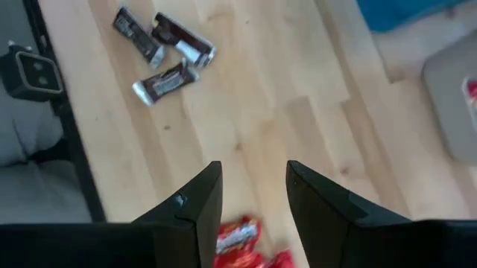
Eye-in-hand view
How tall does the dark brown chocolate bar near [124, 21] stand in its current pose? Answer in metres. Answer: 0.018 meters
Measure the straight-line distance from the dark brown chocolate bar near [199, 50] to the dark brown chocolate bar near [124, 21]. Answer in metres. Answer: 0.094 meters
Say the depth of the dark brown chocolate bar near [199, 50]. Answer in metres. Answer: 0.274 meters
